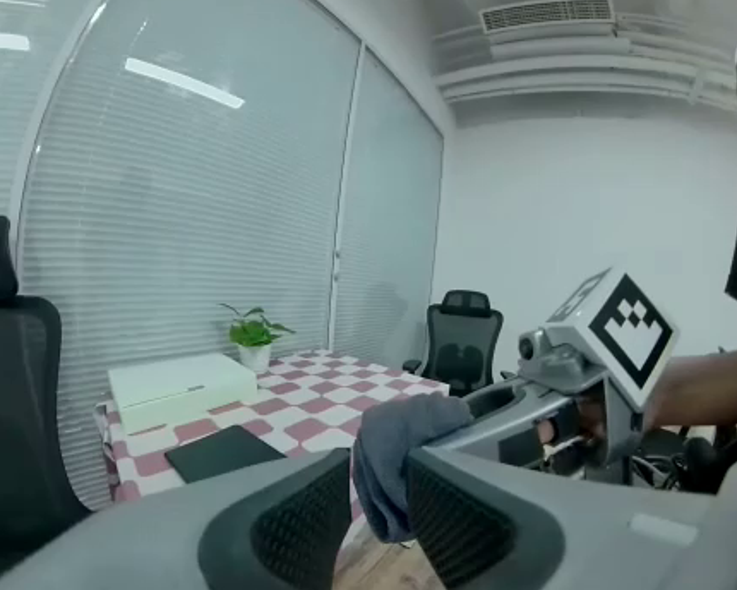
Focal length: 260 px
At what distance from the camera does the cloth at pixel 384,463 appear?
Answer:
About 13.6 centimetres.
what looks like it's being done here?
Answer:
handling a cloth with grippers
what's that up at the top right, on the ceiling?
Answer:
it's an air vent with a slatted grille.
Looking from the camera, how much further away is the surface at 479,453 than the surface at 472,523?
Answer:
About 6.1 centimetres.
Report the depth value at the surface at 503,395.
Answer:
About 17.7 centimetres.
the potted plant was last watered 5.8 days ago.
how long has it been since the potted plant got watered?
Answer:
it was last watered 5.8 days ago.
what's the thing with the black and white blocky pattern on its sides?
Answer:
it's a cube with printed markers, mounted on a hand-held gripper.
